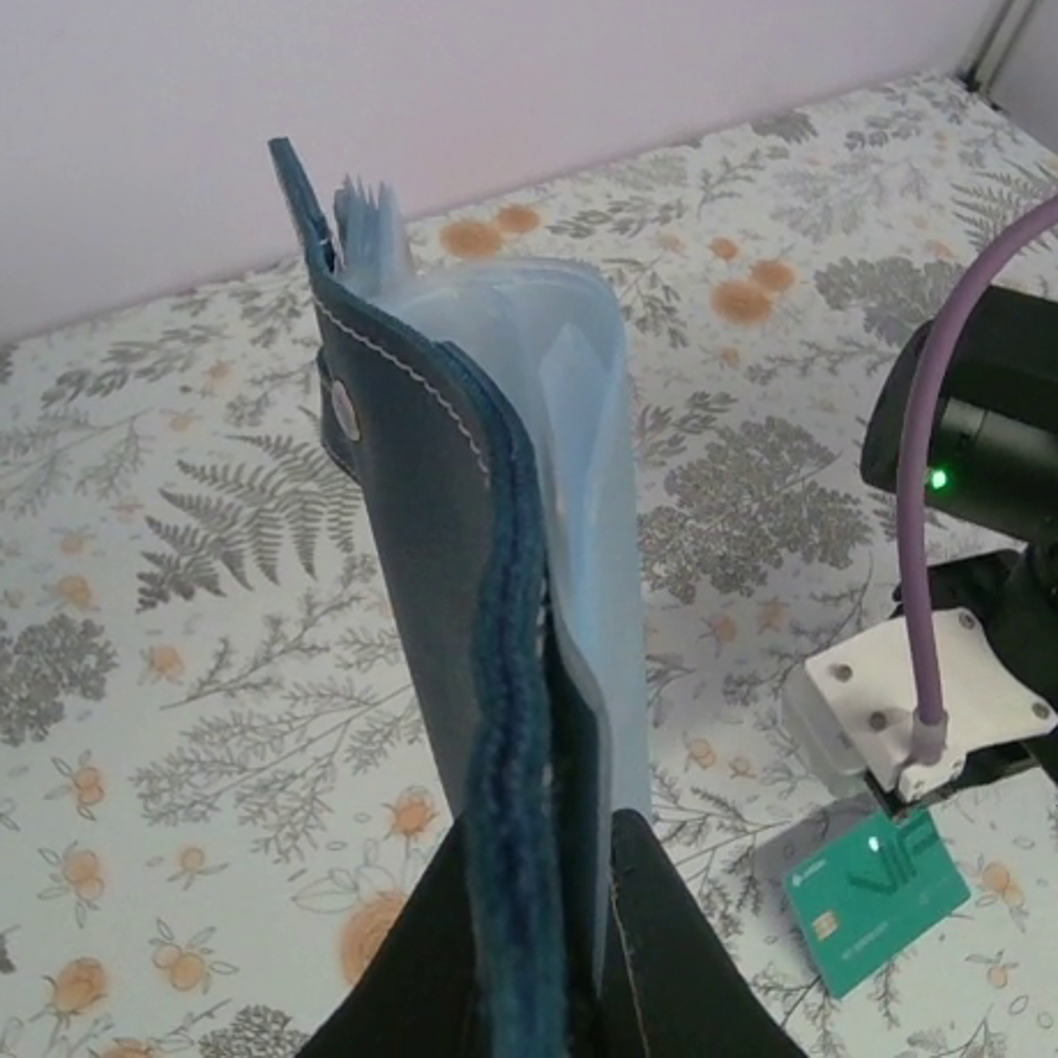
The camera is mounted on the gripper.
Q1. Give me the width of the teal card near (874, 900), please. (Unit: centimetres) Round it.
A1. 5 cm

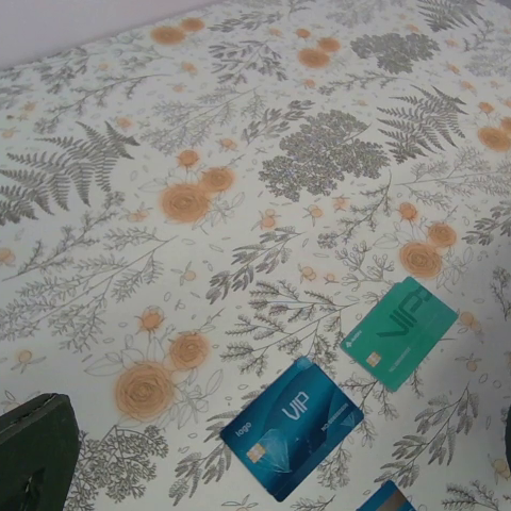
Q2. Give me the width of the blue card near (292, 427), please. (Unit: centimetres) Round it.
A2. 8 cm

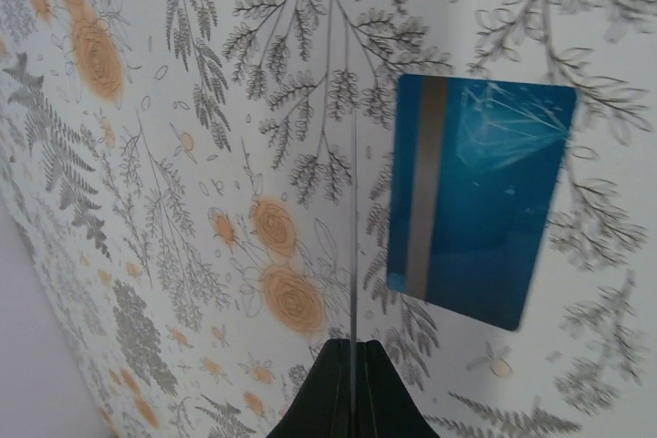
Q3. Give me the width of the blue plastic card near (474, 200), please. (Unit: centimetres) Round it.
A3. 5 cm

